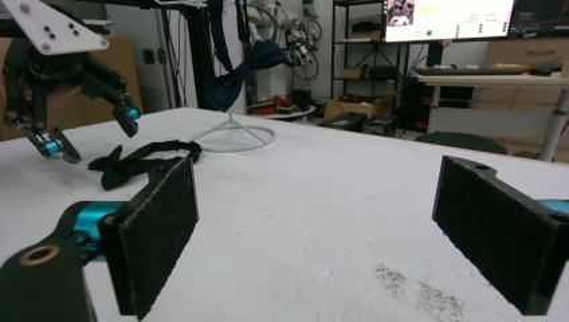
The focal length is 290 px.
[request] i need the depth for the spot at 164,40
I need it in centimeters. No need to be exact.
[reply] About 204 cm
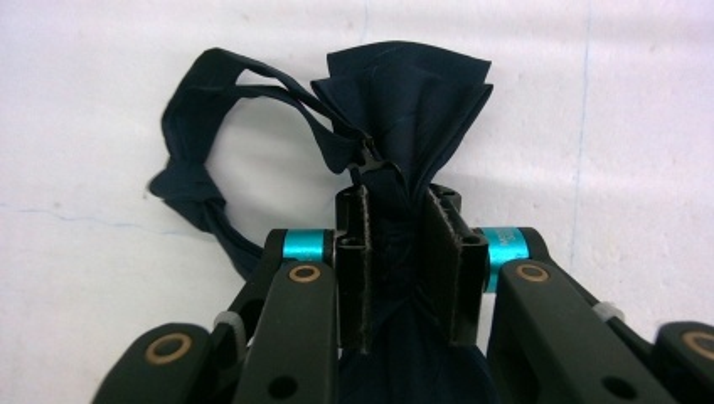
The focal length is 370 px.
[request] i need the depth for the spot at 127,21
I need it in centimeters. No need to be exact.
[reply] About 15 cm
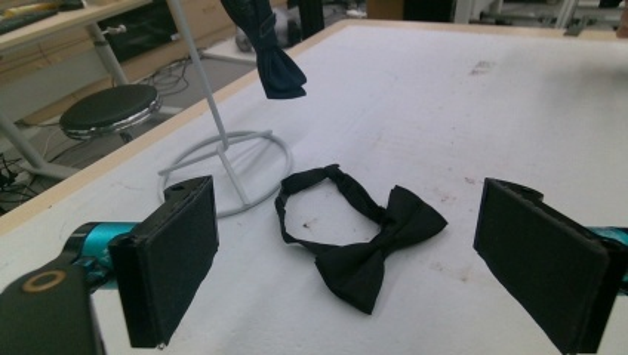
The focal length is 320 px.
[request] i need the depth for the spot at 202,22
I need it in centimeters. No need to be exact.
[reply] About 273 cm
